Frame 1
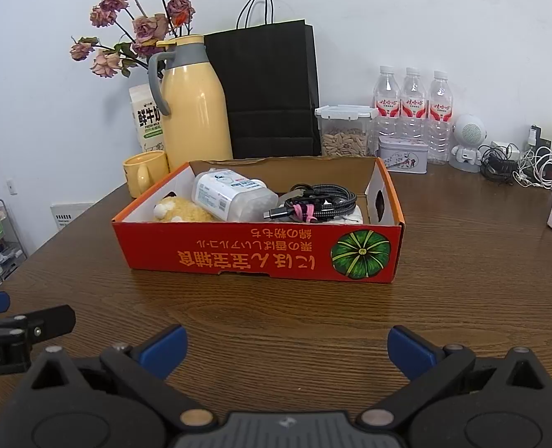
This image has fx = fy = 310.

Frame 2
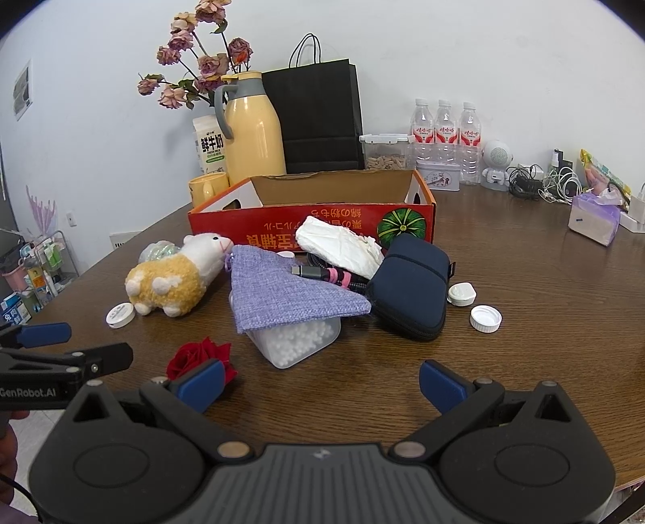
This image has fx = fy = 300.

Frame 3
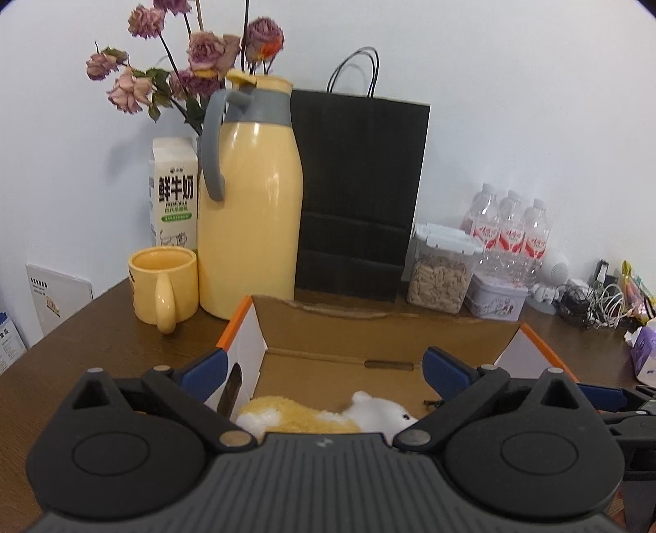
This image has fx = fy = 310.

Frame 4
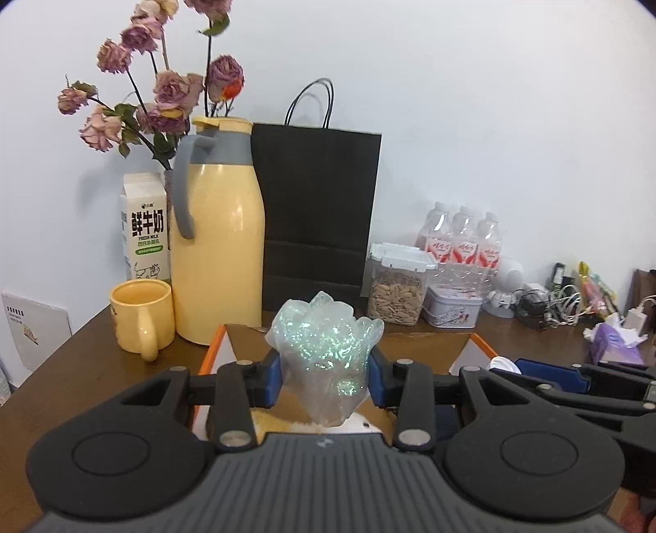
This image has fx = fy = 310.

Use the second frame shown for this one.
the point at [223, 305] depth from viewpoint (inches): 12
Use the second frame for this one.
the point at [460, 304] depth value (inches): 10
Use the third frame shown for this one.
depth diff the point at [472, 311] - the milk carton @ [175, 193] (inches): 3
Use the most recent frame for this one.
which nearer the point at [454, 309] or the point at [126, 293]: point at [126, 293]
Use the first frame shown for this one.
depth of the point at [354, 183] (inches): 19
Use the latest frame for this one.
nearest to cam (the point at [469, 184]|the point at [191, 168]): point at [191, 168]
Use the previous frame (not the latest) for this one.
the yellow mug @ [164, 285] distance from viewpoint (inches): 12
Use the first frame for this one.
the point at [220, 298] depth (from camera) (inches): 12
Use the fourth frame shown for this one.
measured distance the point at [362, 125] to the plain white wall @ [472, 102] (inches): 10
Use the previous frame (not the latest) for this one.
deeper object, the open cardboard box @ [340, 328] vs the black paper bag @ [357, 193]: black paper bag
